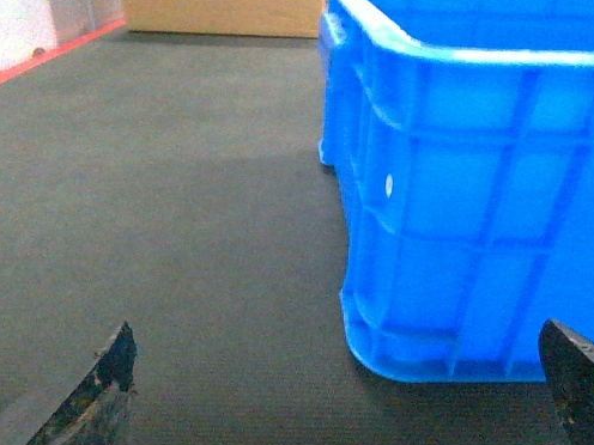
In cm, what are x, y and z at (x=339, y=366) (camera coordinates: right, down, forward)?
(2.4, 8.1, 26.9)

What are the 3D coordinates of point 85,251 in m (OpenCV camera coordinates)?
(-0.156, 0.022, 0.357)

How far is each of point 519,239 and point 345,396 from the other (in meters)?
0.120

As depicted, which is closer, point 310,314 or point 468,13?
point 310,314

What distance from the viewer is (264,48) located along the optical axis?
1035 millimetres

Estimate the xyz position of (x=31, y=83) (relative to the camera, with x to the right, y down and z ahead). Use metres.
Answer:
(-0.417, -0.220, 0.766)

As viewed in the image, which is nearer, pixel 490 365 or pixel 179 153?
pixel 490 365

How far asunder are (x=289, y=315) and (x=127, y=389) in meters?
0.210

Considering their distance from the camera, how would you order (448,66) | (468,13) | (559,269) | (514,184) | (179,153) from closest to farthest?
(448,66)
(514,184)
(559,269)
(468,13)
(179,153)

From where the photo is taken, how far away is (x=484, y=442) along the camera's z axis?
235mm

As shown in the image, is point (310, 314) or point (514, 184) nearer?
point (514, 184)

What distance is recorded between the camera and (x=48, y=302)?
1.013 ft

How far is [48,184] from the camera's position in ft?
1.483

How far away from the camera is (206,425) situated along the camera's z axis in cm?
24.2

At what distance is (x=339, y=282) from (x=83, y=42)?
1.013 m

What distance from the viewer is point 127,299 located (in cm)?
31.1

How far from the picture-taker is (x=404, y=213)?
0.673ft

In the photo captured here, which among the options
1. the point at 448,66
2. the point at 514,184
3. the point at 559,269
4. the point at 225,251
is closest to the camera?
the point at 448,66

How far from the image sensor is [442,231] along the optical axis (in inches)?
8.16

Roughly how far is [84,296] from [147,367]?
0.263 feet

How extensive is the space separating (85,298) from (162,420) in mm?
110

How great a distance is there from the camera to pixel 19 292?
317 millimetres

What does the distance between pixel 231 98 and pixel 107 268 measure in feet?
1.409
